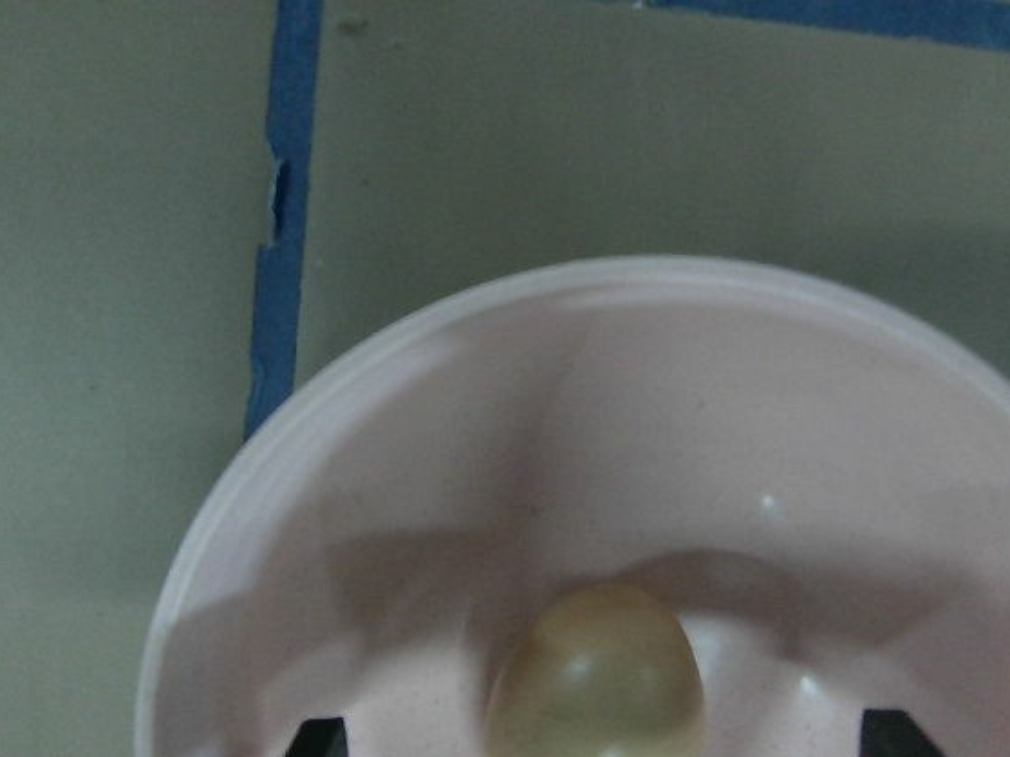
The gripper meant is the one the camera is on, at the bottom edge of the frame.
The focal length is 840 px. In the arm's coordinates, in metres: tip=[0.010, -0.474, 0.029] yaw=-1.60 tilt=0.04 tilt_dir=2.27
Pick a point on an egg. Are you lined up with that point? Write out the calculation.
Egg: pixel (593, 723)
Going straight down, the gripper lands at: (597, 736)
Offset right in the picture ≈ 0.000 m
Offset up in the picture ≈ 0.004 m
Picture right, in the arm's axes = (cos(yaw), sin(yaw)) = (cos(-1.60), sin(-1.60)) = (-0.029, -1.000)
Picture up, in the arm's axes = (-sin(yaw), cos(yaw)) = (1.000, -0.029)
Move = offset right * picture right + offset up * picture up = 0.000 * (-0.029, -1.000) + 0.004 * (1.000, -0.029) = (0.004, 0.000) m
Target = tip + move = (0.010, -0.474) + (0.004, 0.000) = (0.014, -0.474) m
Distance to move = sqrt(0.004^2 + 0.000^2) = 0.004 m
Lined up (within 0.02 m)? 0.004 < 0.02, so yes
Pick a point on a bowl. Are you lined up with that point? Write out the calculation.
Bowl: pixel (866, 532)
Going straight down, the gripper lands at: (597, 736)
Offset right in the picture ≈ 0.055 m
Offset up in the picture ≈ 0.037 m
Picture right, in the arm's axes = (cos(yaw), sin(yaw)) = (cos(-1.60), sin(-1.60)) = (-0.029, -1.000)
Picture up, in the arm's axes = (-sin(yaw), cos(yaw)) = (1.000, -0.029)
Move = offset right * picture right + offset up * picture up = 0.055 * (-0.029, -1.000) + 0.037 * (1.000, -0.029) = (0.035, -0.056) m
Target = tip + move = (0.010, -0.474) + (0.035, -0.056) = (0.045, -0.530) m
Distance to move = sqrt(0.035^2 + (-0.056)^2) = 0.066 m
Lined up (within 0.02 m)? 0.066 >= 0.02, so no
